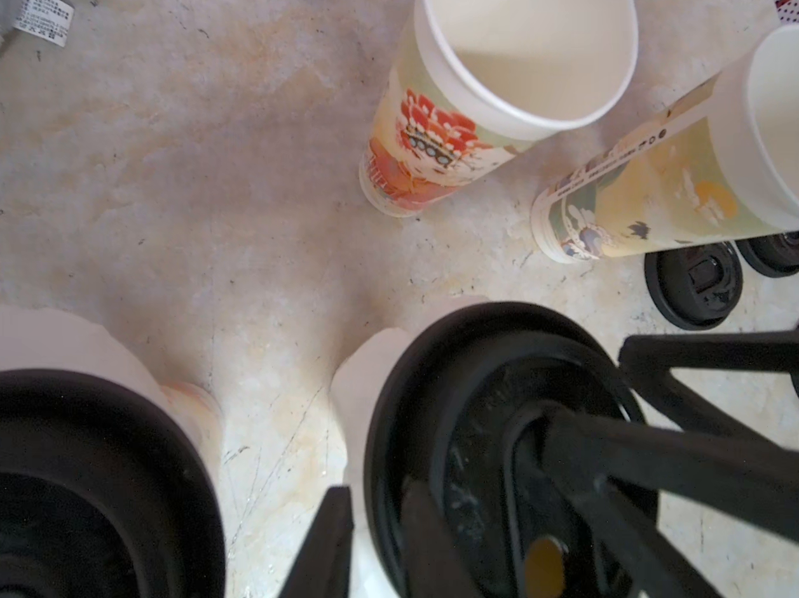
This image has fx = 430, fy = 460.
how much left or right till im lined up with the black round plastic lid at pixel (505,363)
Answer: Right 3.3 cm
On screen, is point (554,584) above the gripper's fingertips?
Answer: No
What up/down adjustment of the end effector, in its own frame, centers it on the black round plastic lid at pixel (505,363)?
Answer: Up 1.8 cm
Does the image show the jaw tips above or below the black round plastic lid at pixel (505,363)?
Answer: Below
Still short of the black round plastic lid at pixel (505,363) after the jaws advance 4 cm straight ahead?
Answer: No
